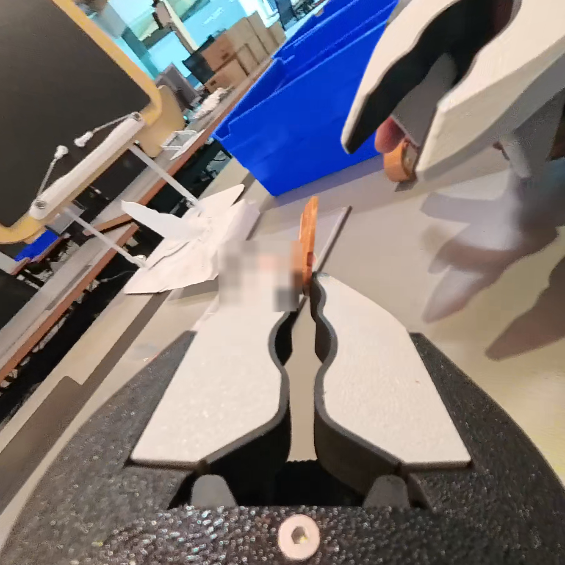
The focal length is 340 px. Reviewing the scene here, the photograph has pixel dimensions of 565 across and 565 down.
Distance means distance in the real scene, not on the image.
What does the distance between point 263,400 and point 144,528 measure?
0.031 metres

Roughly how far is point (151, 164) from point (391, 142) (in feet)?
1.635

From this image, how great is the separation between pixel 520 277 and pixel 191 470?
185 mm

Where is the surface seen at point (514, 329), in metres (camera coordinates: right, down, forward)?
(0.112, 0.023, 0.156)

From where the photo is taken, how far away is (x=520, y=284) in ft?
0.555

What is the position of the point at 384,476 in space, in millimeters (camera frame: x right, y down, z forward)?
(19, 36, 60)

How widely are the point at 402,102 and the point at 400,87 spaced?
0.014 meters

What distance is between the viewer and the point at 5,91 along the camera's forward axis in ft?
1.601

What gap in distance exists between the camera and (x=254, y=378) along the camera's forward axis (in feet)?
0.260

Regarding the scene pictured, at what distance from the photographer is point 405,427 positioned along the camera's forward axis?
66mm

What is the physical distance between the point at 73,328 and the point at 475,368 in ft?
6.278

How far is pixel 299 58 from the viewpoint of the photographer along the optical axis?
511 millimetres

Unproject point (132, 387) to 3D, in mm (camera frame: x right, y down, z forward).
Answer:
(-34, 24, 78)

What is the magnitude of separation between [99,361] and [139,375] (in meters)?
0.421

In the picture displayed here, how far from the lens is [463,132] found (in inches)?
4.47

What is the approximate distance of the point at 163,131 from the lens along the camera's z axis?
1.992 metres

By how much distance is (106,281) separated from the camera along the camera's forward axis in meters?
1.626

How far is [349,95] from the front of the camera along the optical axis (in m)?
0.317
